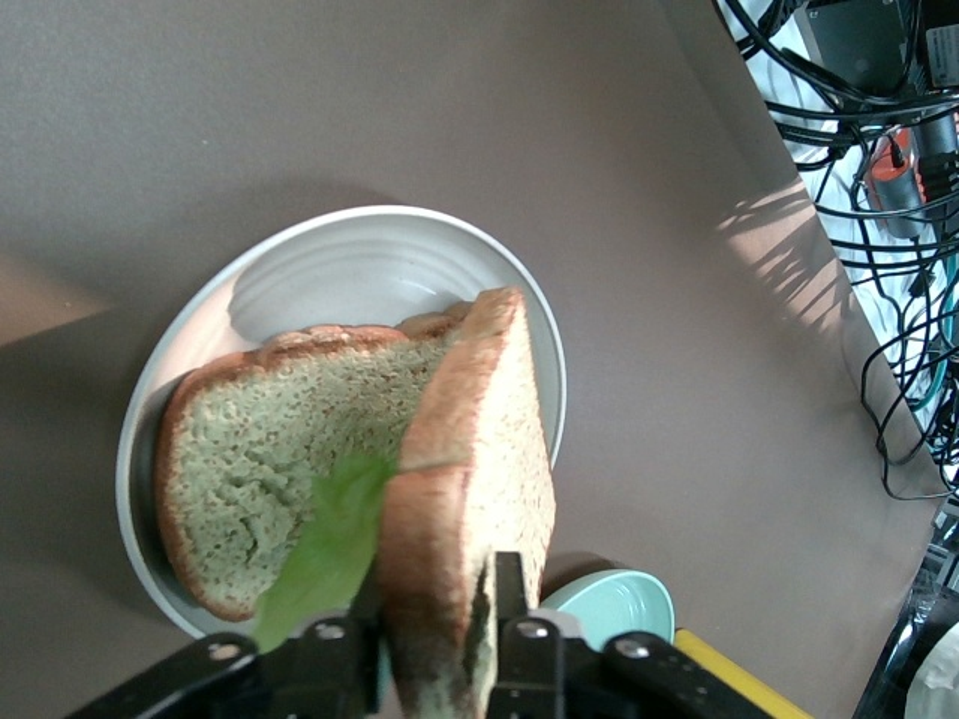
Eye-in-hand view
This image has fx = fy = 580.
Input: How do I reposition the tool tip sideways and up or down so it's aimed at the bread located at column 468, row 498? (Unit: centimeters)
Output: 0.7 centimeters to the right and 3.6 centimeters up should do it.
